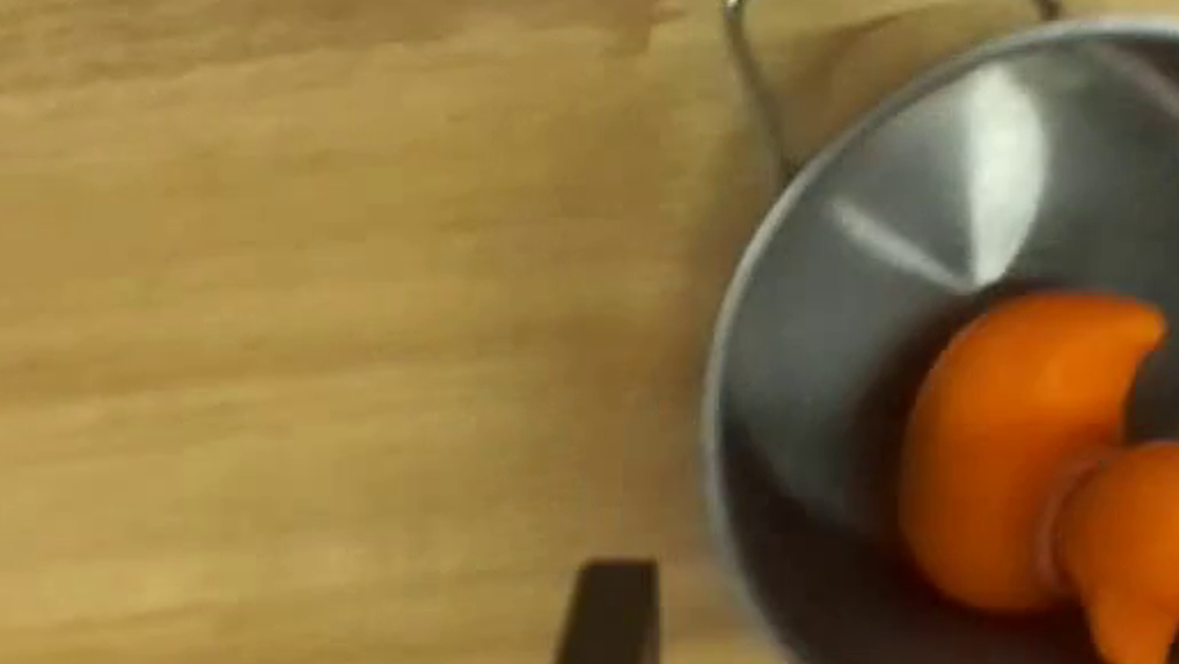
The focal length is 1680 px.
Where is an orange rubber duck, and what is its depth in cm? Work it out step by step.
Location: (1058, 518)
Edges: (1024, 613), (1155, 310)
Size in the image = √((1155 - 1024)² + (613 - 310)²) = 330 px
Real size ≈ 4.9 cm
Distance from the camera = focal length × real size / size in the image = 1680 × 4.9 / 330 = 24.9 cm
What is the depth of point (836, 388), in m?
0.256
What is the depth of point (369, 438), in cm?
25.7
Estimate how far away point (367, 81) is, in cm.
24.0
